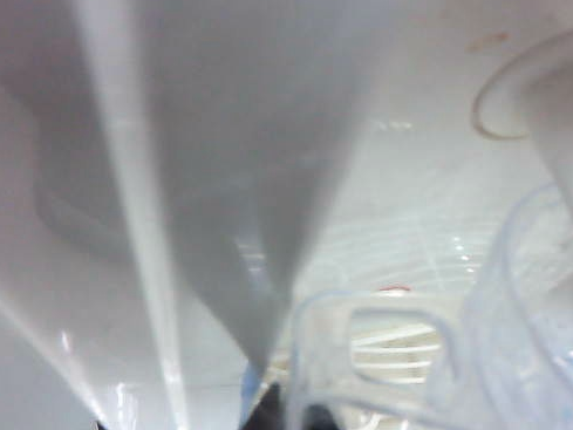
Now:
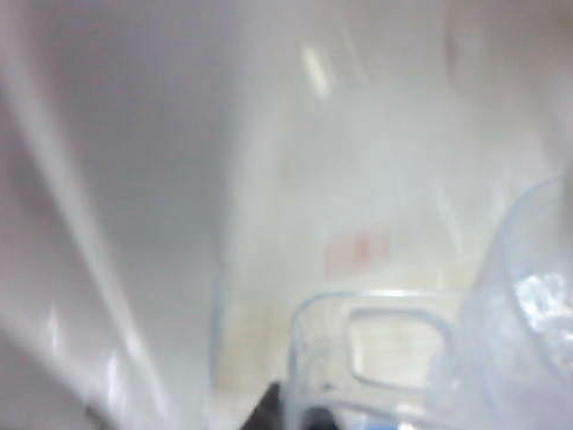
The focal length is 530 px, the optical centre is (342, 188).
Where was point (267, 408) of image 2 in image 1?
on the gripper
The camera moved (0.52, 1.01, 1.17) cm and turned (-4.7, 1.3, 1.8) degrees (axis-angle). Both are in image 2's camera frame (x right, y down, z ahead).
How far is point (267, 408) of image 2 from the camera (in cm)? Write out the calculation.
Same point in image 1: it moves with the camera, so can't triangulate
Estimated depth ~ 8.8 cm
